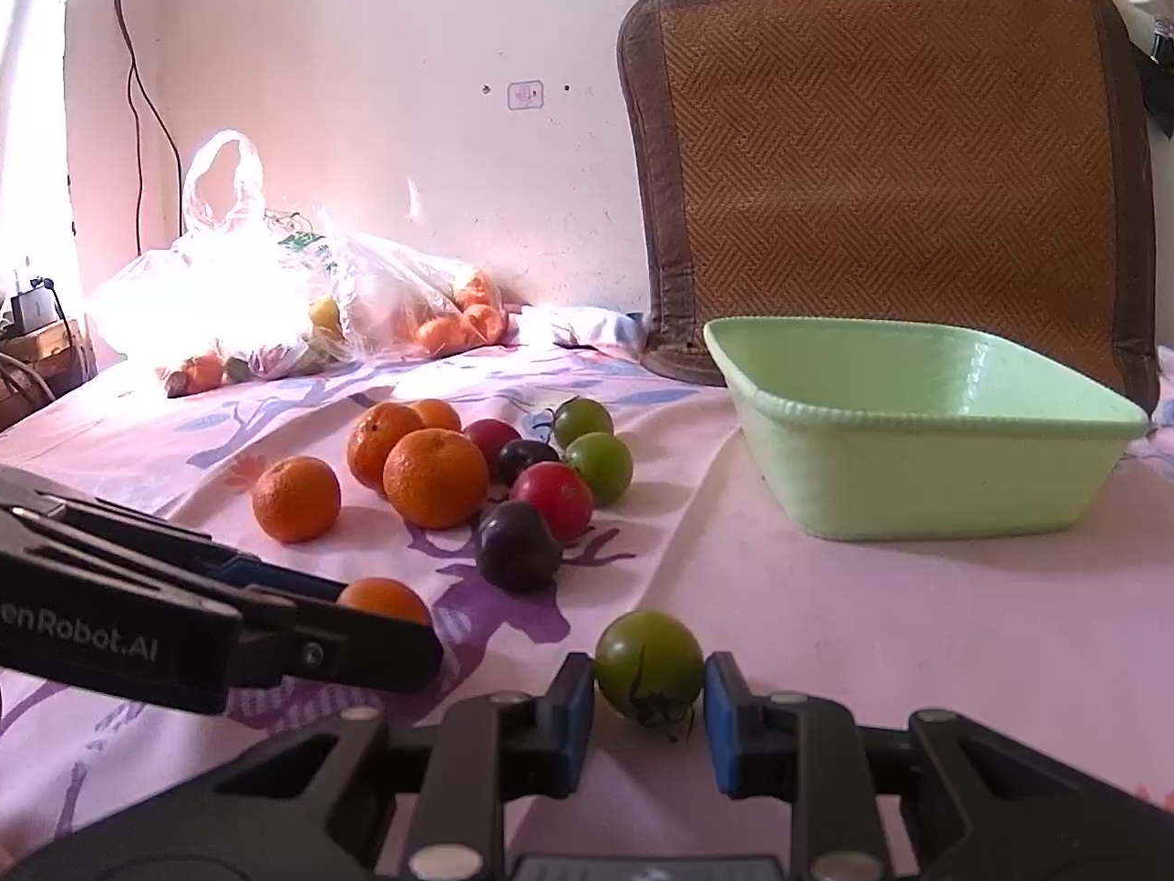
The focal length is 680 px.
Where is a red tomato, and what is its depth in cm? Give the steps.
Location: (557, 489)
Edge pixels: (526, 469), (588, 525)
Apparent size = sqrt((588 - 526)**2 + (525 - 469)**2) = 84 px
Actual size ~ 2.9 cm
Distance from the camera = focal length * actual size / apparent size = 680 * 2.9 / 84 = 23.5 cm
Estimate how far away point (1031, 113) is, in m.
0.346
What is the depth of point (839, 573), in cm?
22.1
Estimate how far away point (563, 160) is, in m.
0.499
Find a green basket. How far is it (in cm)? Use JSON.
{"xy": [880, 431], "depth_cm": 19.9}
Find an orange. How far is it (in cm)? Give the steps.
Location: (435, 477)
Edge pixels: (435, 430), (435, 528)
Apparent size = 528 - 430 = 98 px
Actual size ~ 3.7 cm
Distance from the camera = focal length * actual size / apparent size = 680 * 3.7 / 98 = 25.7 cm
